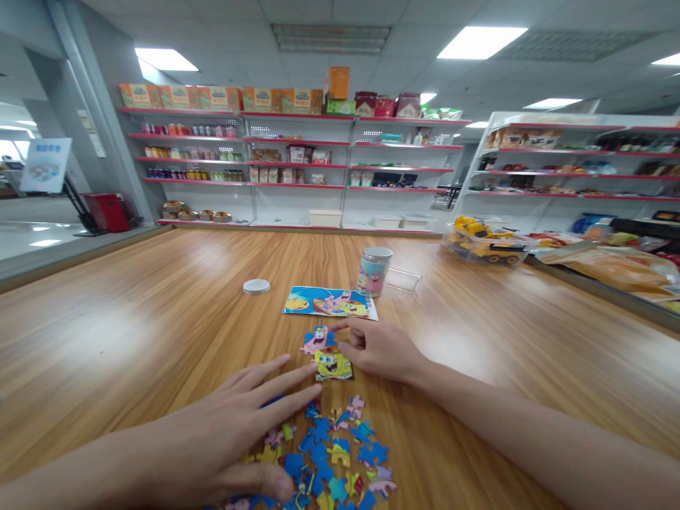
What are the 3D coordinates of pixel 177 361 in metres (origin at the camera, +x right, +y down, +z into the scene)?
(-0.211, 0.182, 0.269)

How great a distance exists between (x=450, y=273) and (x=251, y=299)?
49.6 centimetres

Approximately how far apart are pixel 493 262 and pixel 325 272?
1.624ft

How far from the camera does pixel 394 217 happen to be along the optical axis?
300.9 centimetres

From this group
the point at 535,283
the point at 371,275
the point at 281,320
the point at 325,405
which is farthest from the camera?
the point at 535,283

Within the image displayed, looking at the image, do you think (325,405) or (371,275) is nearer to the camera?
(325,405)

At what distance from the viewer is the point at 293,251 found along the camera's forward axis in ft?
2.146

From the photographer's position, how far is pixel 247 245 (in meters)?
0.677

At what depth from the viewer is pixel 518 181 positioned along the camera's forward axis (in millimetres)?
2875

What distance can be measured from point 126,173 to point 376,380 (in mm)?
3440

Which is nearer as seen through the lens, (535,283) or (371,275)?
(371,275)

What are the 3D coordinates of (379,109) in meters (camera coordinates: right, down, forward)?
(0.371, -1.861, 2.136)

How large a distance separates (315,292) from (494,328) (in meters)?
0.314

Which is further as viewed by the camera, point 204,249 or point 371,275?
point 204,249

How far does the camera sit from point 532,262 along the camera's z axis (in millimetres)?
686

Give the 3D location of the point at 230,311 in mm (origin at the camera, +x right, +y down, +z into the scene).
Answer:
(-191, 130, 369)

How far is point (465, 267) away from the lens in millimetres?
662

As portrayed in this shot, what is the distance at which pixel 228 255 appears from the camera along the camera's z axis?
596 millimetres

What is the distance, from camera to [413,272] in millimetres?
596

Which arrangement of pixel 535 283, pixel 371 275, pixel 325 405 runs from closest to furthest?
pixel 325 405 → pixel 371 275 → pixel 535 283

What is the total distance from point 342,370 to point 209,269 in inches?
16.49

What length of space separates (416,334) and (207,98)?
9.823 feet

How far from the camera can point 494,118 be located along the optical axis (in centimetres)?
231.0
